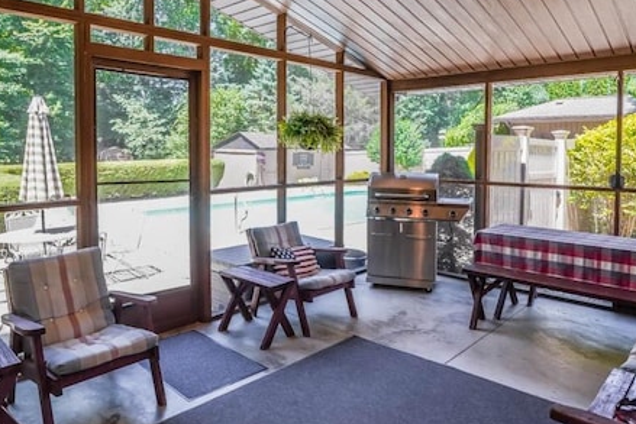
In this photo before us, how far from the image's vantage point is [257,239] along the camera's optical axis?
189 inches

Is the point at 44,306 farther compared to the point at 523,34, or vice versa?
the point at 523,34

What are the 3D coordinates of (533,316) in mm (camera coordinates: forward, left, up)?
(5025, -1967, -958)

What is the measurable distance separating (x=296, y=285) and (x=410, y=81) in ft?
10.6

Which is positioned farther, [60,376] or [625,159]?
[625,159]

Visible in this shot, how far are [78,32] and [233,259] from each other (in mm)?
2370

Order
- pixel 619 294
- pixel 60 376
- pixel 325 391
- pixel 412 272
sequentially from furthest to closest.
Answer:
pixel 412 272 → pixel 619 294 → pixel 325 391 → pixel 60 376

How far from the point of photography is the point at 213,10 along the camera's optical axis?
4.67 metres

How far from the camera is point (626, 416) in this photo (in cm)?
232

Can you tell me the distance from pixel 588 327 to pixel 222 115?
370 centimetres

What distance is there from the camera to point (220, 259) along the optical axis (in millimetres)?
4941

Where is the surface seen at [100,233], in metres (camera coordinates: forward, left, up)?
(4.01, 1.68, -0.17)

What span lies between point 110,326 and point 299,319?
1703mm

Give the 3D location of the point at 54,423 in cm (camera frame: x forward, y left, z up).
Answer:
(287, 147, -118)

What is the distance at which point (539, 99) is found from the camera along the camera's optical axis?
587 cm

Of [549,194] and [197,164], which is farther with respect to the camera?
[549,194]

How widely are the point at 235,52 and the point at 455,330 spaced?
3.12 metres

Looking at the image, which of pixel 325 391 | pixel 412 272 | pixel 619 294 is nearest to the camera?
pixel 325 391

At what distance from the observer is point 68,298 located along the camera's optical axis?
330 cm

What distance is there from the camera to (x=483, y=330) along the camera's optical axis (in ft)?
15.1

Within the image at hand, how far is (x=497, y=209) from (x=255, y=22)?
3278mm

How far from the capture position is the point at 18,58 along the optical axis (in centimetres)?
348

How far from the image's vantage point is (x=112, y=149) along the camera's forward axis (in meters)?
4.05
